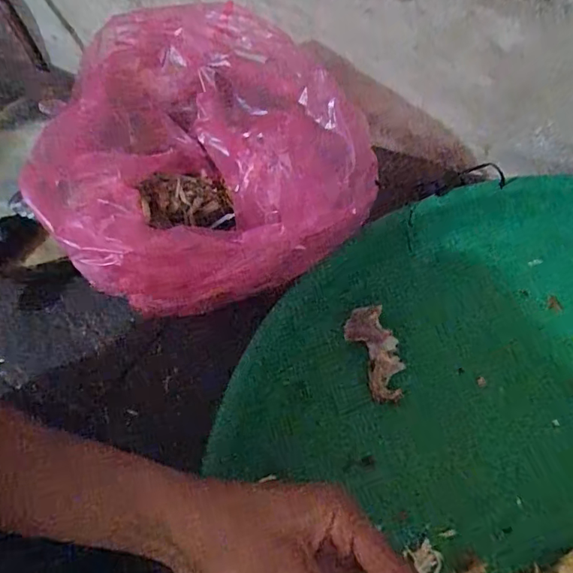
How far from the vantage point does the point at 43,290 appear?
0.470 metres

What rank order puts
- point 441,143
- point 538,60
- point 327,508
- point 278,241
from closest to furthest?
1. point 327,508
2. point 278,241
3. point 538,60
4. point 441,143

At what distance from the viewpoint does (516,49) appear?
45.3cm

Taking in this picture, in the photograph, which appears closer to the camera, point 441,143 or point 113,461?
point 113,461

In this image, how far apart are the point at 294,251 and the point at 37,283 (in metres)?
0.253

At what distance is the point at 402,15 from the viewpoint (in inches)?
18.95

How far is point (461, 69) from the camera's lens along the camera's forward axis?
0.496m

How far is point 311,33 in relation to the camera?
0.533 metres

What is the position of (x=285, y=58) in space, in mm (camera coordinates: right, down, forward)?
(-1, -227, 490)

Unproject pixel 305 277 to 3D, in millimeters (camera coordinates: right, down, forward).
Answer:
(16, -8, 417)

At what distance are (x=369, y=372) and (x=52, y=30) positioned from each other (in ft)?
2.634

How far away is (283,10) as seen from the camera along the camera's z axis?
551 mm

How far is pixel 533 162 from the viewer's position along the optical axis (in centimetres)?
50.8

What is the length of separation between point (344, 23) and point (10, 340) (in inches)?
17.93

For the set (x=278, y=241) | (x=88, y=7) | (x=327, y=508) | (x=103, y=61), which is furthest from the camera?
(x=88, y=7)

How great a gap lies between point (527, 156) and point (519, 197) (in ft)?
0.240

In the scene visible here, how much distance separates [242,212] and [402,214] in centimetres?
14.5

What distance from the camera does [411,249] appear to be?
44.2 centimetres

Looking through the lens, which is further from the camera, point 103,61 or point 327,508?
point 103,61

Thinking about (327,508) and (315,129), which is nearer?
(327,508)

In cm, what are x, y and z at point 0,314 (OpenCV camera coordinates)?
(-27.3, 2.7, 47.3)

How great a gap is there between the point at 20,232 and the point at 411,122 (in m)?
0.425

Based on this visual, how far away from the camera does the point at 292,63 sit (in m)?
0.494
